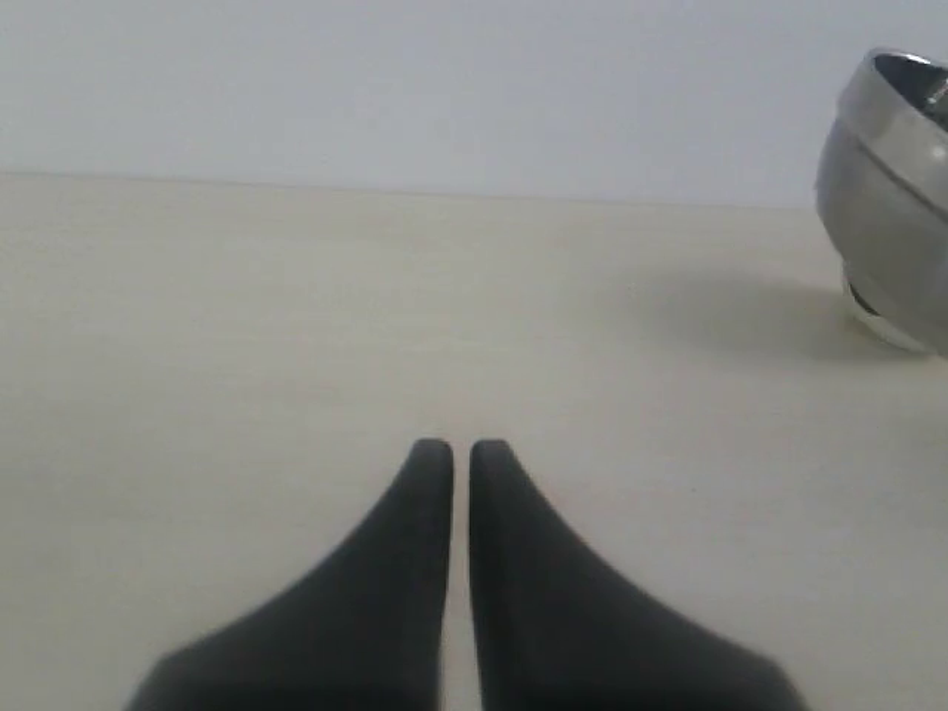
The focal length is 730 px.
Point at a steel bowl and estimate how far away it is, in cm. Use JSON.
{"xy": [893, 208], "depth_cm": 35.3}
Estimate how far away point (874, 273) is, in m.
0.378
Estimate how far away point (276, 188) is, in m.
0.678
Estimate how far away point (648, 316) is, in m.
0.512
